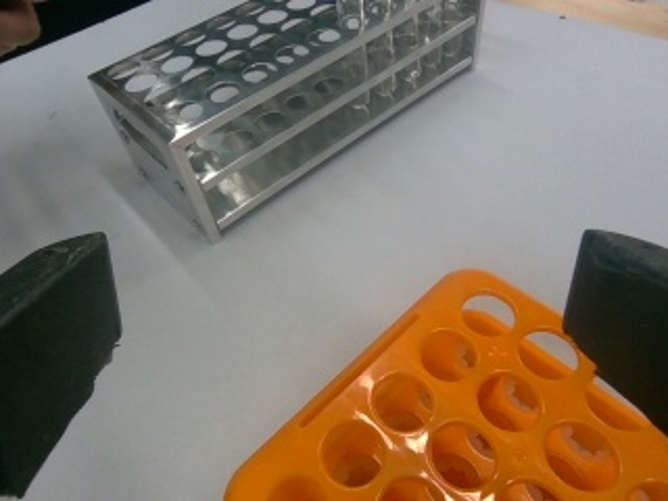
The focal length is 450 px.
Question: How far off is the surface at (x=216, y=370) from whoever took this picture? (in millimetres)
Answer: Close to 208 millimetres.

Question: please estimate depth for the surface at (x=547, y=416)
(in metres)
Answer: It's 0.136 metres away.

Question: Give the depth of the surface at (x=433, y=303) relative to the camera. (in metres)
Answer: I'd estimate 0.165 metres.

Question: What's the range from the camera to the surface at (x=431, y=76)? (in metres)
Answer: Maybe 0.327 metres.

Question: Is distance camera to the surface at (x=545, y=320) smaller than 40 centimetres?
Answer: yes

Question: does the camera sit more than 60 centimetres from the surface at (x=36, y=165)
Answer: no

